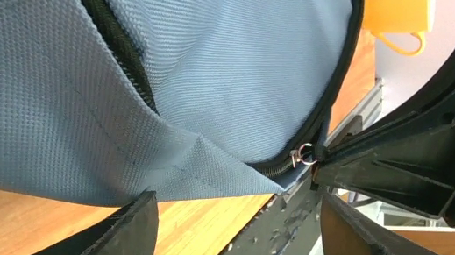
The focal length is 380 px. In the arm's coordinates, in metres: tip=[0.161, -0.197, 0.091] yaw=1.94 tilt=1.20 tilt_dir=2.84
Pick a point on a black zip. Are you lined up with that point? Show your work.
Black zip: at (110, 28)
Where the gripper would land if lowered straight down: (192, 192)
Offset right in the image ~ -0.062 m
Offset up in the image ~ 0.052 m
Image right, in the arm's axes = (cos(yaw), sin(yaw)) = (cos(1.94), sin(1.94)) = (-0.361, 0.933)
Image up, in the arm's axes = (-sin(yaw), cos(yaw)) = (-0.933, -0.361)
Move = offset right * image right + offset up * image up = -0.062 * (-0.361, 0.933) + 0.052 * (-0.933, -0.361) = (-0.026, -0.077) m
Goal = tip + move = (0.161, -0.197) + (-0.026, -0.077) = (0.135, -0.274) m
Length of the move = sqrt((-0.026)**2 + (-0.077)**2) = 0.081 m
Lined up (within 0.02 m)? 0.081 >= 0.02, so no
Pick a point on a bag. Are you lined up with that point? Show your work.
Bag: at (96, 71)
Where the gripper would land if lowered straight down: (192, 192)
Offset right in the image ~ -0.062 m
Offset up in the image ~ 0.042 m
Image right, in the arm's axes = (cos(yaw), sin(yaw)) = (cos(1.94), sin(1.94)) = (-0.361, 0.933)
Image up, in the arm's axes = (-sin(yaw), cos(yaw)) = (-0.933, -0.361)
Move = offset right * image right + offset up * image up = -0.062 * (-0.361, 0.933) + 0.042 * (-0.933, -0.361) = (-0.017, -0.073) m
Goal = tip + move = (0.161, -0.197) + (-0.017, -0.073) = (0.144, -0.270) m
Length of the move = sqrt((-0.017)**2 + (-0.073)**2) = 0.075 m
Lined up (within 0.02 m)? 0.075 >= 0.02, so no
